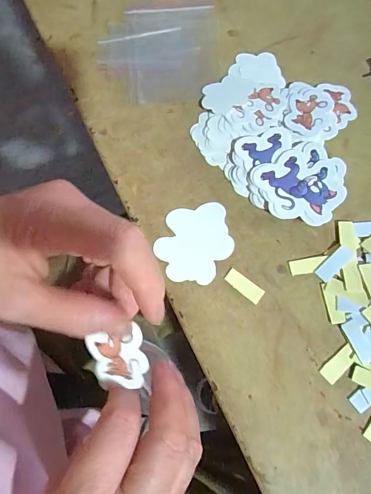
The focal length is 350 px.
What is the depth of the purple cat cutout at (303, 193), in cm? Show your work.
Endpoints: (249, 188), (345, 188)
Real span ≈ 7.0 cm
Apparent span = 345 − 249 = 96 px
Distance = focal length × real span / apparent span = 350 × 7.0 / 96 = 25.5 cm
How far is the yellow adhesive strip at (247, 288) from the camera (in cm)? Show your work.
Endpoints: (226, 273), (261, 299)
Real span ≈ 3.0 cm
Apparent span = √((261 − 226)² + (299 − 273)²) = 44 px
Distance = focal length × real span / apparent span = 350 × 3.0 / 44 = 23.9 cm
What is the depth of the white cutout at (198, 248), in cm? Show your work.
Endpoints: (203, 204), (202, 285)
Real span ≈ 5.9 cm
Apparent span = √((203 − 202)² + (285 − 204)²) = 81 px
Distance = focal length × real span / apparent span = 350 × 5.9 / 81 = 25.5 cm
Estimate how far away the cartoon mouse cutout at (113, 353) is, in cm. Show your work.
Endpoints: (131, 323), (146, 388)
Real span ≈ 3.7 cm
Apparent span = √((146 − 131)² + (388 − 323)²) = 67 px
Distance = focal length × real span / apparent span = 350 × 3.7 / 67 = 19.3 cm
